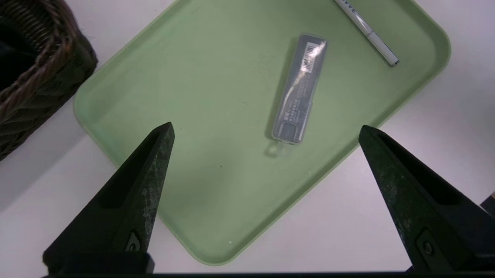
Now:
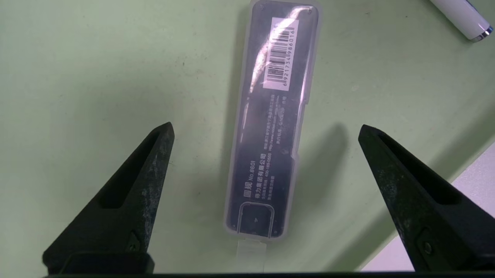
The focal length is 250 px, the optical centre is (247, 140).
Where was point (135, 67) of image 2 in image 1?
[238, 56]
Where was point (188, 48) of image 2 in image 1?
[265, 51]
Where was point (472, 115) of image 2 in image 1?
[393, 99]
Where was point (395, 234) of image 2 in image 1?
[356, 154]
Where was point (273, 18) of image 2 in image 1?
[308, 43]
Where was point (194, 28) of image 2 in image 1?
[269, 43]
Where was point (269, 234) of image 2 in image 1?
[294, 140]
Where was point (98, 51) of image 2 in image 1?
[221, 46]
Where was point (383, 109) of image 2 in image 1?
[353, 90]
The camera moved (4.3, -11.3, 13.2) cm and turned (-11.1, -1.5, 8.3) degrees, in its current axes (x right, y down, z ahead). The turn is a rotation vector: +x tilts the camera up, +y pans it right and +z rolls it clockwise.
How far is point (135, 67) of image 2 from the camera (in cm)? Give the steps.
In image 1: (238, 56)
Lens distortion: small
With the camera's turn undone = (238, 56) rotated by (11.1, 1.5, -8.3) degrees = (227, 0)
Disparity in x = 227 − 135 = 92 px
Pixels from centre = 227 − 247 = -20 px
Depth = (focal length × move right − pixels from centre × move ahead) / disparity = (250 × 4.3 − (-20) × 13.2) / 92 = (1075 − (-264)) / 92 = 1339 / 92 = 14.6 cm
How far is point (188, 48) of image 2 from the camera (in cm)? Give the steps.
In image 1: (265, 51)
Lens distortion: small
With the camera's turn undone = (265, 51) rotated by (11.1, 1.5, -8.3) degrees = (256, -11)
Disparity in x = 256 − 188 = 68 px
Pixels from centre = 256 − 247 = 9 px
Depth = (focal length × move right − pixels from centre × move ahead) / disparity = (250 × 4.3 − 9 × 13.2) / 68 = (1075 − 118.8) / 68 = 956.2 / 68 = 14.1 cm
